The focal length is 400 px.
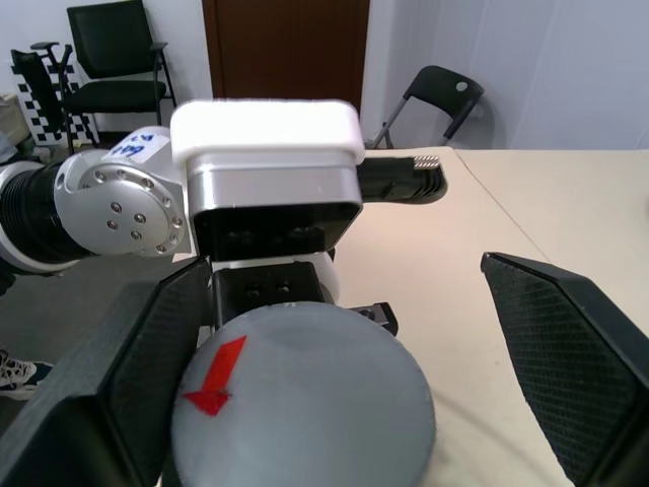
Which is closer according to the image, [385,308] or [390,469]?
[390,469]

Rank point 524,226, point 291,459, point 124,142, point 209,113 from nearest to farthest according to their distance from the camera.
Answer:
point 291,459 < point 209,113 < point 124,142 < point 524,226

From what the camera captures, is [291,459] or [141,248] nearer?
[291,459]

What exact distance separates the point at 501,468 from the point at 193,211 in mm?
246

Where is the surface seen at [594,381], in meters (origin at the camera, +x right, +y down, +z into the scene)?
(0.043, 0.022, 0.063)

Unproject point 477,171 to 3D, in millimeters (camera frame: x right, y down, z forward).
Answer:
(229, -100, 580)

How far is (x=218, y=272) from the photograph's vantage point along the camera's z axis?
0.115 metres

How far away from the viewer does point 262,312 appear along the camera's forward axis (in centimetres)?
8.2

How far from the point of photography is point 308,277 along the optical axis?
11.5 cm

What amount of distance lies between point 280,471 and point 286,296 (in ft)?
0.174

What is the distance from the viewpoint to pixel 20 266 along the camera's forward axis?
226mm

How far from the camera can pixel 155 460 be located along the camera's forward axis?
6.6 cm

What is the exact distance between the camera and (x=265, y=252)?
113 mm

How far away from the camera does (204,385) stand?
72 mm

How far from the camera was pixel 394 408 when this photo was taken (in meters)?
0.069

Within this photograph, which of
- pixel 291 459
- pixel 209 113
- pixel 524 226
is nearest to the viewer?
pixel 291 459

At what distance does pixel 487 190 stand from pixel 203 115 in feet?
1.675

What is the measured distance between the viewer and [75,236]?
0.205 meters

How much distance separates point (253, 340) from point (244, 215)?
2.8 centimetres

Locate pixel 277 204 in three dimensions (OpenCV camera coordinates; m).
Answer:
(-0.009, -0.008, 0.087)

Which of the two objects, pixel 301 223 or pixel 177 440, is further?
pixel 301 223

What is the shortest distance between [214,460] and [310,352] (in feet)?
0.078

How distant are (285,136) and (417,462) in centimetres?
6.8
